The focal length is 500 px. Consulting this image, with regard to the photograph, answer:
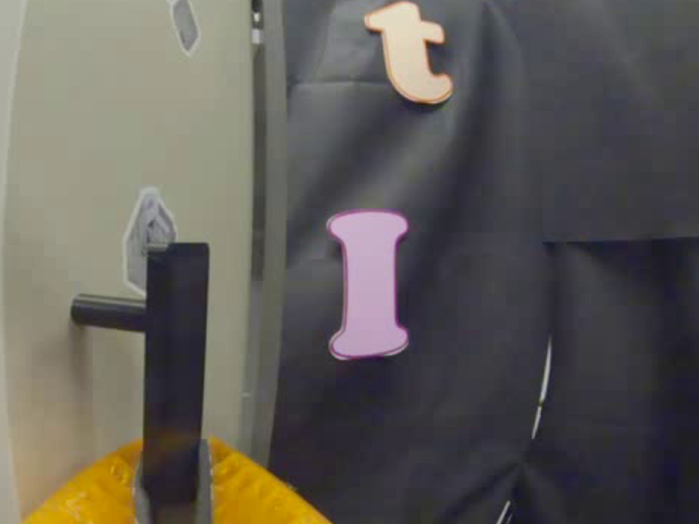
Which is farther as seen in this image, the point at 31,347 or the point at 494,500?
the point at 494,500

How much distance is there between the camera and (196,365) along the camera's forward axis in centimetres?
11.0

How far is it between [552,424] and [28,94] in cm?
115.4

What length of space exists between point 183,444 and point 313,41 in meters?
1.004

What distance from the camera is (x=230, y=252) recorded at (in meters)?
0.272

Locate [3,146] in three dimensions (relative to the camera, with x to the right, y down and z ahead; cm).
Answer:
(-7.1, -2.9, 8.1)

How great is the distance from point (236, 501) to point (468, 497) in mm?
1138

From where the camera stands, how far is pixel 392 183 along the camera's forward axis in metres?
0.952

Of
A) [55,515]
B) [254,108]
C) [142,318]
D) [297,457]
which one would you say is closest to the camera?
[55,515]

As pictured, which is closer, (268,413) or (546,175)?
(268,413)

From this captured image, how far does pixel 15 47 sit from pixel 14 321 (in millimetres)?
73

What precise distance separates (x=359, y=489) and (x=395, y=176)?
731 millimetres

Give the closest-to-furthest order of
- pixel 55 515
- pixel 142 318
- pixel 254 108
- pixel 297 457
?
pixel 55 515
pixel 142 318
pixel 254 108
pixel 297 457

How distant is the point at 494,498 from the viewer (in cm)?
104.3

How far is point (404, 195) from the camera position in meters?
0.957

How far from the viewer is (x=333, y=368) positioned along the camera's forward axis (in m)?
0.917

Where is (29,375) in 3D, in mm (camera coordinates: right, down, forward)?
(-71, 31, 91)

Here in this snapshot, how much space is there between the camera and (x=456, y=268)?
38.60 inches

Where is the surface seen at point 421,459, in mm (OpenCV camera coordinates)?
(189, 472, 982)

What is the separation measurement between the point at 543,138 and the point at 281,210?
0.886 meters

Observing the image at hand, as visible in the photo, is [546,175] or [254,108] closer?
[254,108]

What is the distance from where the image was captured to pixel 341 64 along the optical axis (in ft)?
3.096

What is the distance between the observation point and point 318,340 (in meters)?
0.907
